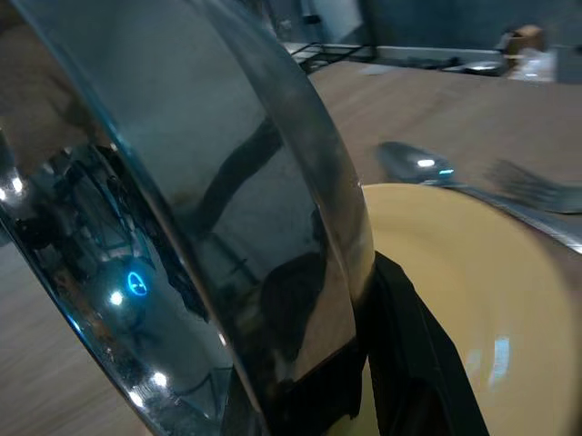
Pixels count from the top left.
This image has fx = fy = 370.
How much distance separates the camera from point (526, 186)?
24.6 cm
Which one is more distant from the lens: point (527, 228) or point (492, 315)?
point (527, 228)
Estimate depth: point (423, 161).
31.7 cm
